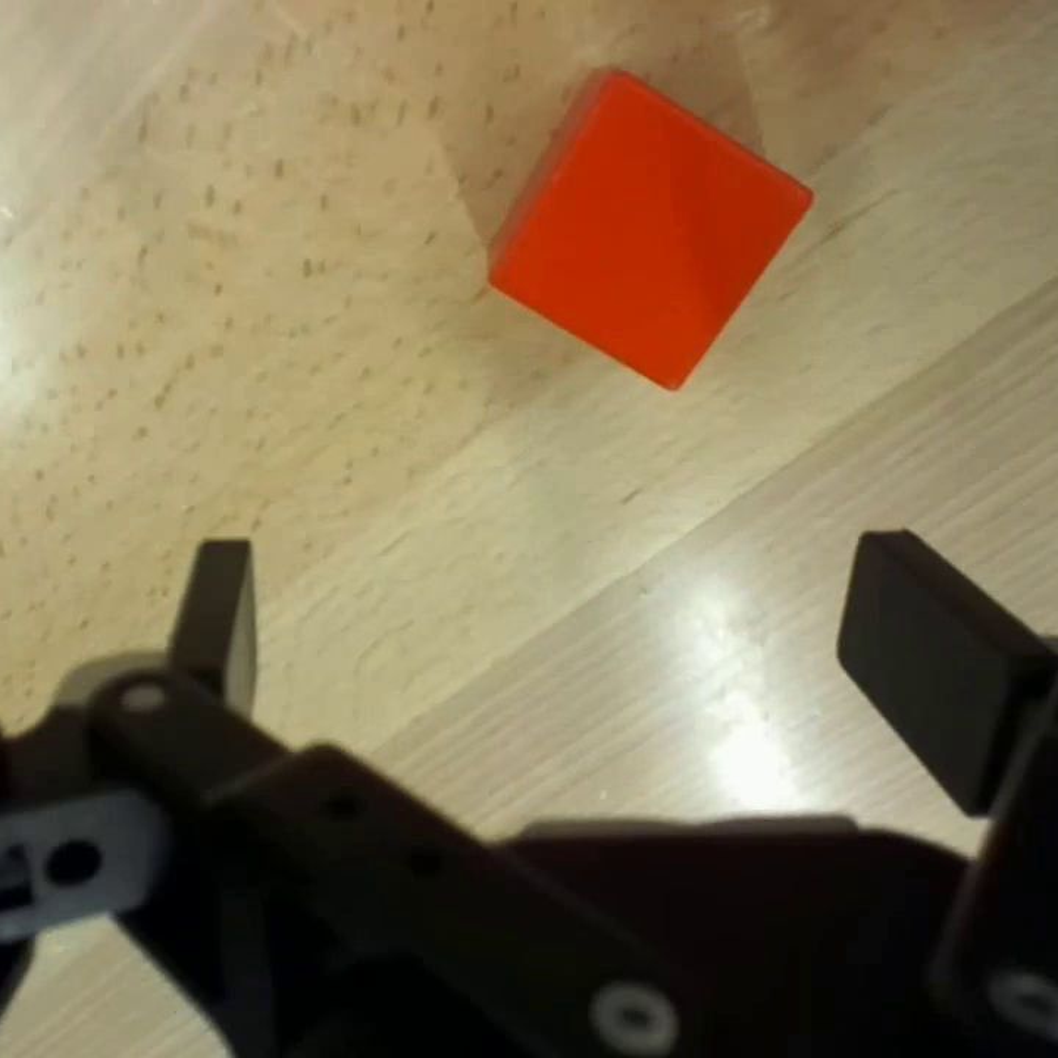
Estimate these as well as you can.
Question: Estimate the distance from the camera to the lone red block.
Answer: 6.6 in.

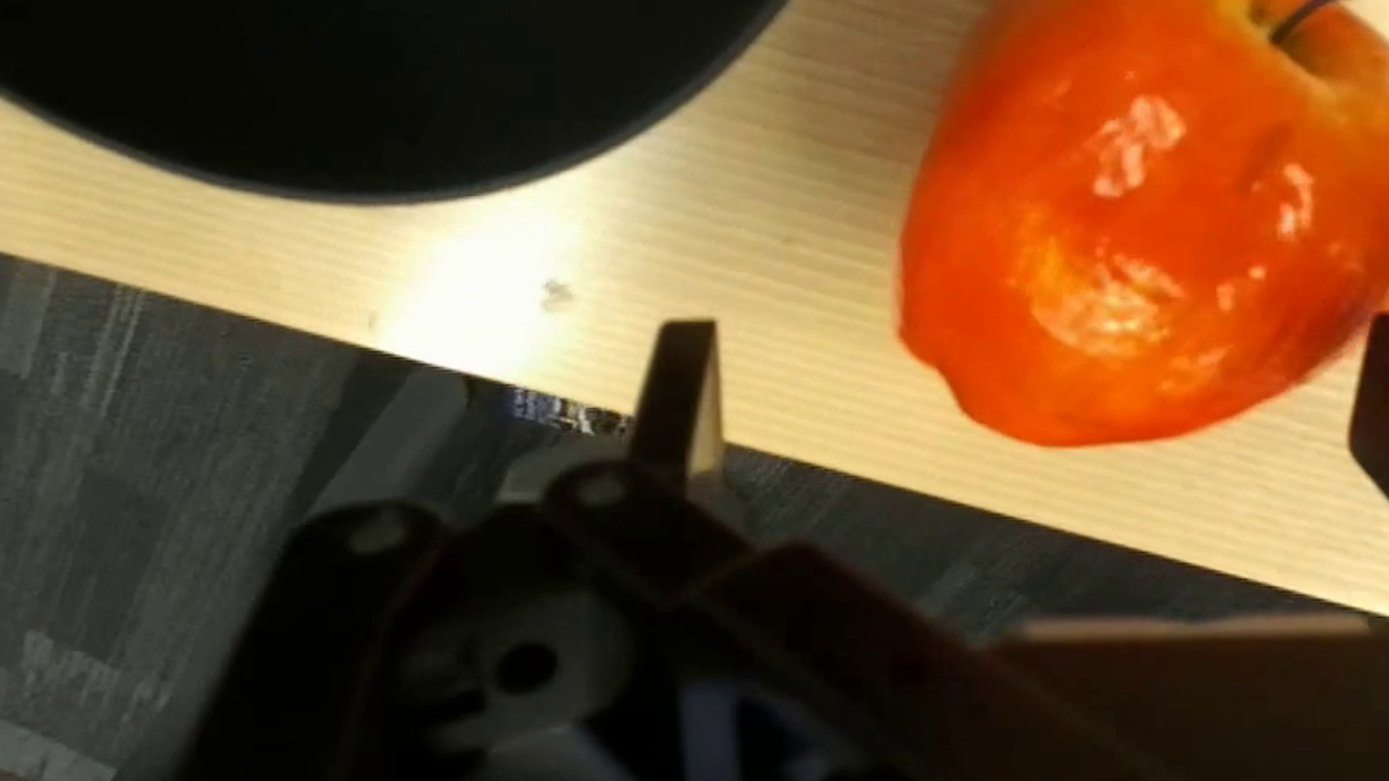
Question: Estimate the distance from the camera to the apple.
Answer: 6.0 in.

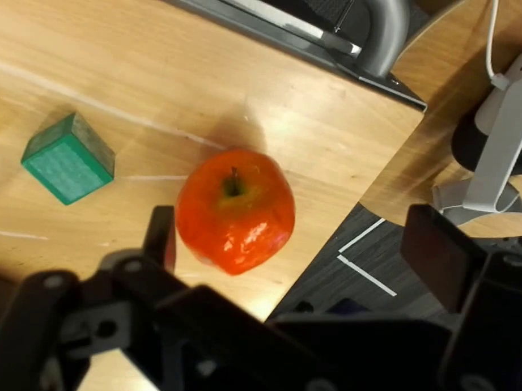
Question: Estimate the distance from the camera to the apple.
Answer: 9.5 in.

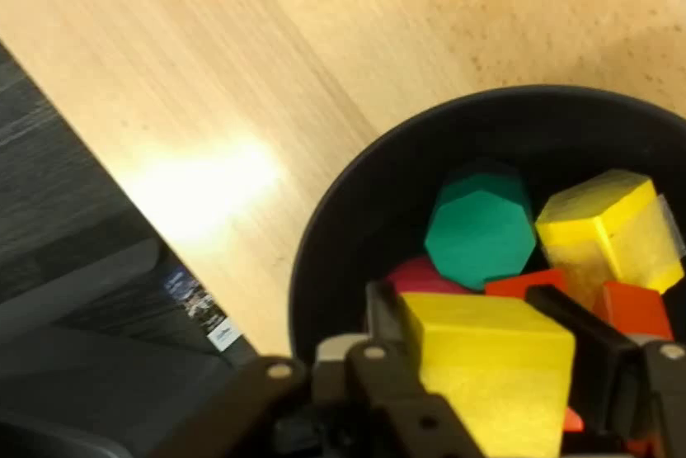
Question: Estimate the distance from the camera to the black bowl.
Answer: 7.1 in.

